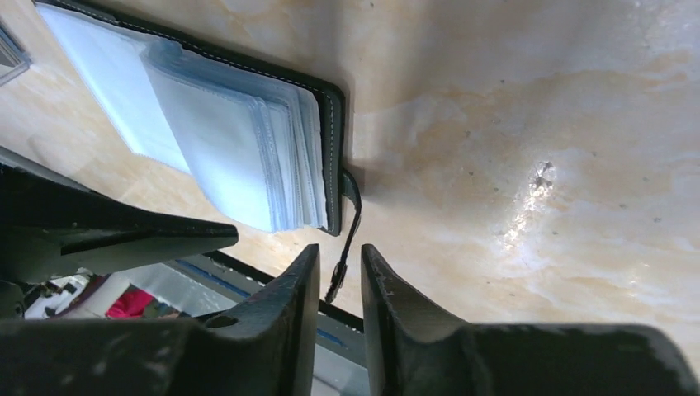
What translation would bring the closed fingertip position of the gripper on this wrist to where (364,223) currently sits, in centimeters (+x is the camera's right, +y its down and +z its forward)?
(1.1, -0.9, 3.7)

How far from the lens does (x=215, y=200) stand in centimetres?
20.3

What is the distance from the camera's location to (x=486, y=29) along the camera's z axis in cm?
8.9

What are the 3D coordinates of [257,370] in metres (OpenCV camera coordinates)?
(-0.016, 0.030, 0.063)

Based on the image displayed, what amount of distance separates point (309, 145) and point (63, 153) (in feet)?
1.10

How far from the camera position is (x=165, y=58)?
5.43 inches

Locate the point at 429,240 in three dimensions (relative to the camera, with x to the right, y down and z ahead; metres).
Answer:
(0.038, 0.019, 0.172)

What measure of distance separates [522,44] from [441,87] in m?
0.03

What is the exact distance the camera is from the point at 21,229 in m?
0.09

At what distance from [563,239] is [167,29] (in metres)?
0.17

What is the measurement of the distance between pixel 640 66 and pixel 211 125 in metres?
0.14

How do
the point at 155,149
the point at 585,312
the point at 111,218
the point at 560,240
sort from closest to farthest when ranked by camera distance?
the point at 111,218, the point at 560,240, the point at 585,312, the point at 155,149

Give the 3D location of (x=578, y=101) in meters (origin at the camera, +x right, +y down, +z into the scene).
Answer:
(0.059, -0.026, 0.092)

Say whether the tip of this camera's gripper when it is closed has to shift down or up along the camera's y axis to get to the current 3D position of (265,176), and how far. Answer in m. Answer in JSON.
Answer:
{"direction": "up", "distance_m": 0.031}

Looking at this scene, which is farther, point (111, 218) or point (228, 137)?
point (228, 137)

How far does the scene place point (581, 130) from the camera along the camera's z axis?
98 millimetres

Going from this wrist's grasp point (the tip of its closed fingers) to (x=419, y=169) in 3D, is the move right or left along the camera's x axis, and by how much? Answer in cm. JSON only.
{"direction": "right", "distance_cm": 3.1}

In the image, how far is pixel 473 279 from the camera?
0.593 feet

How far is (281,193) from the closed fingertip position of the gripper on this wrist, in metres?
0.04

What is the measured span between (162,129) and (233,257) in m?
0.20

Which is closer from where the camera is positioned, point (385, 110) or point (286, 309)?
point (286, 309)

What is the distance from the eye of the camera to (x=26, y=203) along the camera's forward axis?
0.09 meters

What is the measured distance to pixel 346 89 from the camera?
12.4cm

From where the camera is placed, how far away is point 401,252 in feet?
0.63

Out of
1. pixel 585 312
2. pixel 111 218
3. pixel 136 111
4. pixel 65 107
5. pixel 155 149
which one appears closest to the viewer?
pixel 111 218

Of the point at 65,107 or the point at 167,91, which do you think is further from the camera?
the point at 65,107
